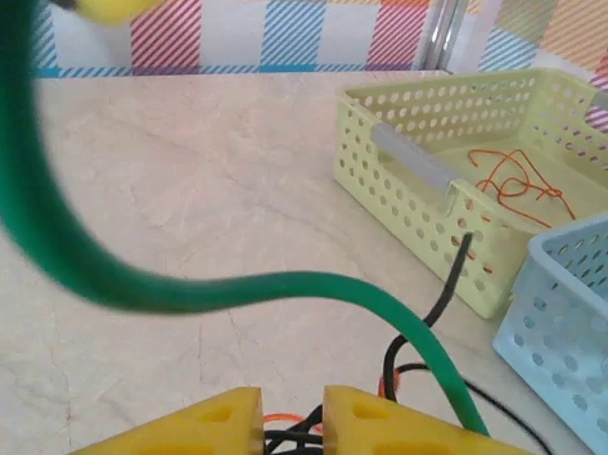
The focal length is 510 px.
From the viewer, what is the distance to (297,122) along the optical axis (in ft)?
1.772

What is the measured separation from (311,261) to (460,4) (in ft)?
1.865

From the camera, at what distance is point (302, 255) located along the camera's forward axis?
1.207ft

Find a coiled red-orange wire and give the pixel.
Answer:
(517,183)

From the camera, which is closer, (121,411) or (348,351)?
(121,411)

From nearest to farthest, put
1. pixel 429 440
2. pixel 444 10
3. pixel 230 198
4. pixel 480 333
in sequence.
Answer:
pixel 429 440 → pixel 480 333 → pixel 230 198 → pixel 444 10

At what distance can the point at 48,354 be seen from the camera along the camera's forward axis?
0.268 metres

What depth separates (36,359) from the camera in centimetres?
26.4

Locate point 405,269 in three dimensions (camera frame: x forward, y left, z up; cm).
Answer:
(37.4, -7.4, -3.1)

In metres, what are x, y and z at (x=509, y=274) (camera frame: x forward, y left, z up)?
(0.312, -0.125, -0.029)

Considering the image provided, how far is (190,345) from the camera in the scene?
0.289 m

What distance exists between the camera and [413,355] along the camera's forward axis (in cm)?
31.0

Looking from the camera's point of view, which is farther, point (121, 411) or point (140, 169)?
point (140, 169)

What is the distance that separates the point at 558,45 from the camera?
2.049ft

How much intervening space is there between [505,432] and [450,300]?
9.1 cm

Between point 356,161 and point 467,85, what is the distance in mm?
164

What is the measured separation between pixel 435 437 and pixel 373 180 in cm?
34.1

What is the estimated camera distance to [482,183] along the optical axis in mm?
486
